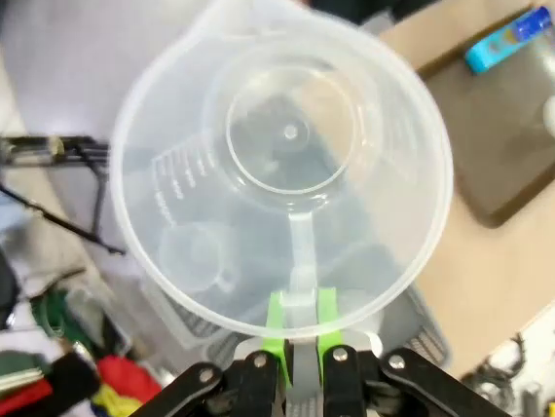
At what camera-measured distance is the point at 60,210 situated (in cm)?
162.5

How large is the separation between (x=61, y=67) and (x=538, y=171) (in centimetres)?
208.0

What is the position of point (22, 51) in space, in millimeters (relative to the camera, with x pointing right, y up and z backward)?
(-1549, 977, -1607)

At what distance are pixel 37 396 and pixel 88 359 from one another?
603 mm

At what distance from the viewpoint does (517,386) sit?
668mm

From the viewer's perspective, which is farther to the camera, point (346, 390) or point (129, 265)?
point (129, 265)

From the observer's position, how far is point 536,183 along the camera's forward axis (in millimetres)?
508

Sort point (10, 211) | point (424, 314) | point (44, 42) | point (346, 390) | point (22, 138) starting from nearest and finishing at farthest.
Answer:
1. point (346, 390)
2. point (424, 314)
3. point (22, 138)
4. point (10, 211)
5. point (44, 42)

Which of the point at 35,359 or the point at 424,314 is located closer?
the point at 424,314

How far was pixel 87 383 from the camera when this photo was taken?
1218 millimetres

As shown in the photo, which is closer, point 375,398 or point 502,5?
point 375,398

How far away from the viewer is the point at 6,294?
1234 millimetres

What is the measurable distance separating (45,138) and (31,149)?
2.18 inches

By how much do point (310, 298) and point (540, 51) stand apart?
0.696 meters

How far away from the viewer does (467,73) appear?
0.516m

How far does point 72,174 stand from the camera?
1616 mm

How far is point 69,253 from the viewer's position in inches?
64.31

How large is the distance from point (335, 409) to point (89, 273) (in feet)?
6.054

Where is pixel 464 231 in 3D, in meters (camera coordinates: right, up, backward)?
(0.317, -0.037, -0.541)

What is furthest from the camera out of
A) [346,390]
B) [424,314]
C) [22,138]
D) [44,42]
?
[44,42]

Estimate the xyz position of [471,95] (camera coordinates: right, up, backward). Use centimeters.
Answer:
(33.0, 19.3, -51.9)

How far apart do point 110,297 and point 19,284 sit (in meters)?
0.466

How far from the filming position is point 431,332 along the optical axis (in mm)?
486
